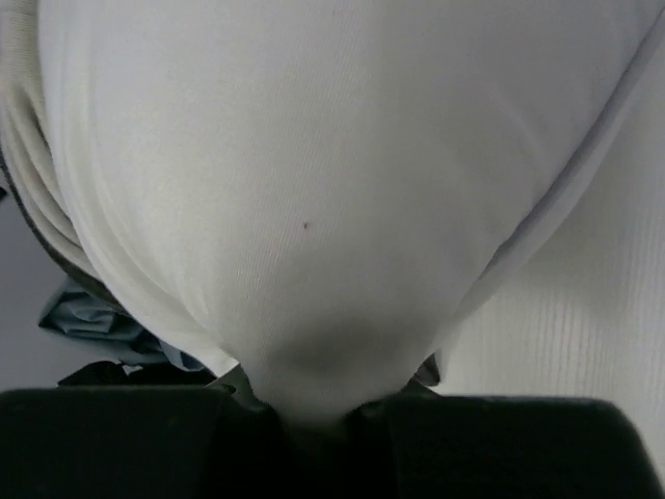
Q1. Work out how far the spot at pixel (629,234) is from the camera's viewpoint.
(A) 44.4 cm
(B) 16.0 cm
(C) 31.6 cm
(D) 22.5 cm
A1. D

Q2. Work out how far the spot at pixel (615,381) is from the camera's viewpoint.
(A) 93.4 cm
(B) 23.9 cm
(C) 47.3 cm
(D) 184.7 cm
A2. B

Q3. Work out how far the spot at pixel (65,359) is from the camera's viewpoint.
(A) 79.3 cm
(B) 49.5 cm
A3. A

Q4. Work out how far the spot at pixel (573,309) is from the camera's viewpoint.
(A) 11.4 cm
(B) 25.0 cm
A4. B

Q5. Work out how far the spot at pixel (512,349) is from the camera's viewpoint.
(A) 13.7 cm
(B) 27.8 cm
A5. B

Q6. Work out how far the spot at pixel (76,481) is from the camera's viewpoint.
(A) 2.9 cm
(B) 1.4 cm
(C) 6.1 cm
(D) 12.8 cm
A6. A

